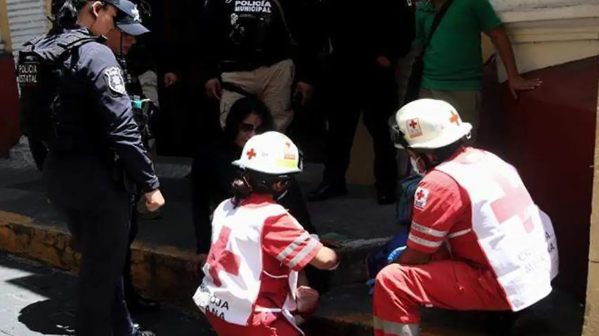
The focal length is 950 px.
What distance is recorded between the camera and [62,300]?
502 cm

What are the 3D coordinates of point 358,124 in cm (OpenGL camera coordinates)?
(38, 28, -609)

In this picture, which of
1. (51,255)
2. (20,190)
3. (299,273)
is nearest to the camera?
(299,273)

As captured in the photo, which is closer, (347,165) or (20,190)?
(347,165)

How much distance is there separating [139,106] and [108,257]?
2.23ft

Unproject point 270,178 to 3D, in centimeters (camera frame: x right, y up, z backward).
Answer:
(-12, -4, -383)

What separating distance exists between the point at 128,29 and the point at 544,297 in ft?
6.42

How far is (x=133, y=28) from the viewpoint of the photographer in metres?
3.90

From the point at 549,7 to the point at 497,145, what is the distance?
2.72 ft

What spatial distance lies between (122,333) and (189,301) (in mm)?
728

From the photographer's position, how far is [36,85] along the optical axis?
144 inches

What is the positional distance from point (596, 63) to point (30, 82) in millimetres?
2601

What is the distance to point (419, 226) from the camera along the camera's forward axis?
351cm

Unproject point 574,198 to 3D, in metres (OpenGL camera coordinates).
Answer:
(1.21, -0.14, -4.24)

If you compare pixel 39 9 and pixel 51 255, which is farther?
pixel 39 9

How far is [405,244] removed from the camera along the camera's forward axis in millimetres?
3894

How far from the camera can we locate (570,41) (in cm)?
473

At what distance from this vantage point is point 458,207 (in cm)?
344

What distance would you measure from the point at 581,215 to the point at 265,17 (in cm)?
224

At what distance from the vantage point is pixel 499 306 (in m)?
3.51

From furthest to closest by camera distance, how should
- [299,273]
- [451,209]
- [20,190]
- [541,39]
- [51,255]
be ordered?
[20,190] > [51,255] > [541,39] > [299,273] > [451,209]

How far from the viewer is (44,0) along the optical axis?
7.94 metres

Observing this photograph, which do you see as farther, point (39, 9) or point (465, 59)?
point (39, 9)
